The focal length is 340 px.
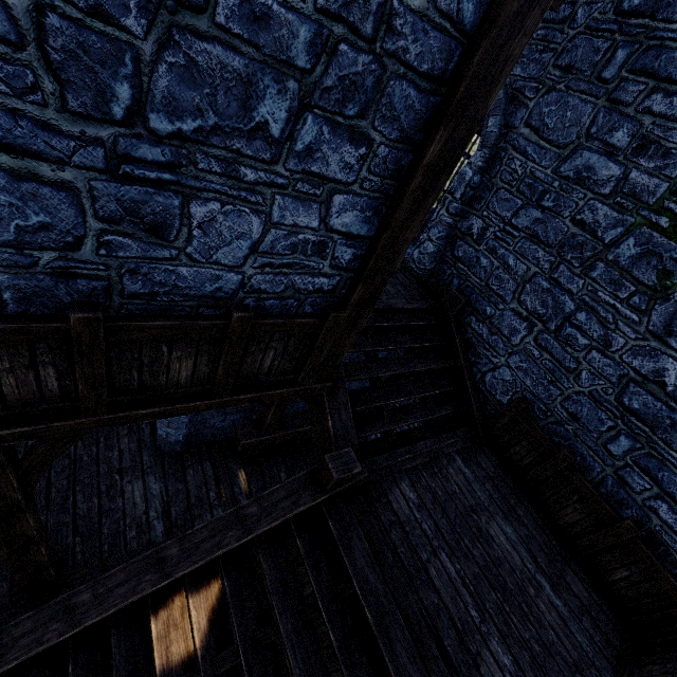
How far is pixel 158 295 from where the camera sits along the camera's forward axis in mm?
2402

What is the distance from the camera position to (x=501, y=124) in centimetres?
557

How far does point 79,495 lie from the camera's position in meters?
5.60

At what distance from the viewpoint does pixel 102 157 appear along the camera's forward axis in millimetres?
1702

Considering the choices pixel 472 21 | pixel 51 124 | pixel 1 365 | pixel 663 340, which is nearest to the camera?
pixel 51 124

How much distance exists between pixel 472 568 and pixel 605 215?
489 cm

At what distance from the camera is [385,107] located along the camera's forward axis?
2152 mm

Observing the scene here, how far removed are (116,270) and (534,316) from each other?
5.51 m

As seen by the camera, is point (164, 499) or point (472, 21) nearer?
point (472, 21)

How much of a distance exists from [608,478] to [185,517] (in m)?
6.64

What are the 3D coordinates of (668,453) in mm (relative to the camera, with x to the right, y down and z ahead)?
(4027, 1403, 4137)

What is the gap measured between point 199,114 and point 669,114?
17.5 feet

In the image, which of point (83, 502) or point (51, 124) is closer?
point (51, 124)

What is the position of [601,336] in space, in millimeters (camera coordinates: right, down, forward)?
(3598, -22, 4633)

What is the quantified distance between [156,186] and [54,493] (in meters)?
6.09

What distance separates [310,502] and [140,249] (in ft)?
10.1

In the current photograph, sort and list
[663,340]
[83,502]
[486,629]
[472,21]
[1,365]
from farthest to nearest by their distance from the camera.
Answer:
1. [83,502]
2. [663,340]
3. [486,629]
4. [1,365]
5. [472,21]

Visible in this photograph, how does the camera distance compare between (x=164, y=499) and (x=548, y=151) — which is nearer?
(x=548, y=151)

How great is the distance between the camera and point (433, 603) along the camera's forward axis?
12.2 feet

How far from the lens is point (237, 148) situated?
1.95 m

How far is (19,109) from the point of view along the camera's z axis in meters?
1.46

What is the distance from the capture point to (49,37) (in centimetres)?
136

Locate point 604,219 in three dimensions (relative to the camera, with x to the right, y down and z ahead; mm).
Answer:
(3570, -1597, 4543)
